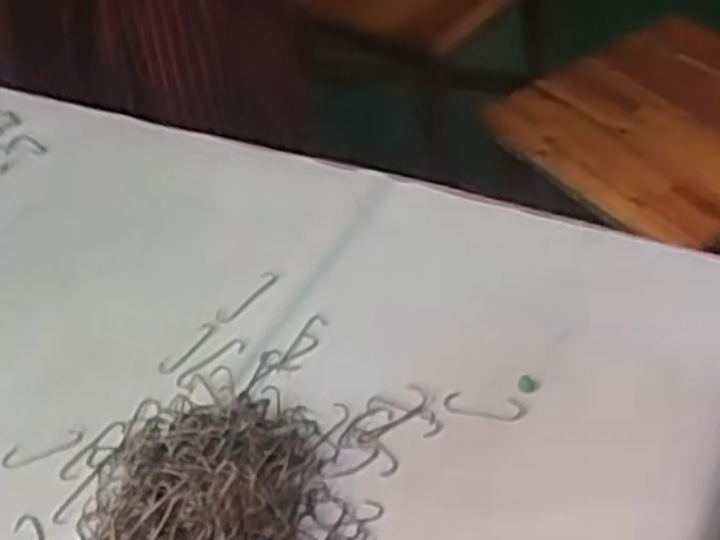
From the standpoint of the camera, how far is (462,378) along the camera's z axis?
1.606 feet

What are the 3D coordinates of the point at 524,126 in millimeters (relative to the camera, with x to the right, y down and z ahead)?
(172, -149, 929)

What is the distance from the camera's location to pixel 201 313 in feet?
1.849

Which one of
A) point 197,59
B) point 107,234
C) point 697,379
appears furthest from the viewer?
point 197,59

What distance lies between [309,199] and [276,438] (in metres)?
0.220

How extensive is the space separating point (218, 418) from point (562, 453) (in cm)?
17.6

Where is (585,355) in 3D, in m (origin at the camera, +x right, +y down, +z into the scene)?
(0.126, 0.048, 0.496)

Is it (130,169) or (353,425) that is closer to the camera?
(353,425)

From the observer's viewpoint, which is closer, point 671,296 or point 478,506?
point 478,506

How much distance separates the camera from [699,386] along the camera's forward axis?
47.5cm

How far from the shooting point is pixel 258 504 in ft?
1.383

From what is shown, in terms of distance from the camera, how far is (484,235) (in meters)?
0.579

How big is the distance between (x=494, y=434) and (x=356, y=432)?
0.073 meters

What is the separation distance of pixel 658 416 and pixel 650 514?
0.058m

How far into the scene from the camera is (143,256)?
63.3 centimetres

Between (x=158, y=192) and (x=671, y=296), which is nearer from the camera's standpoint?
(x=671, y=296)

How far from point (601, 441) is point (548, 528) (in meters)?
0.057

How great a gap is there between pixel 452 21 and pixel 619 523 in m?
0.982

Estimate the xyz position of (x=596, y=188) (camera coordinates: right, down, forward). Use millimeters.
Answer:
(228, -78, 855)

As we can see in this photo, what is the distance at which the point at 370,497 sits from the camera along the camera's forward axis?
44.6 cm

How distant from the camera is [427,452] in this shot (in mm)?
462

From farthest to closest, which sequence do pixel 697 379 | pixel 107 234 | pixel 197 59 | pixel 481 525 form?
1. pixel 197 59
2. pixel 107 234
3. pixel 697 379
4. pixel 481 525

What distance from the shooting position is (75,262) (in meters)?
0.629
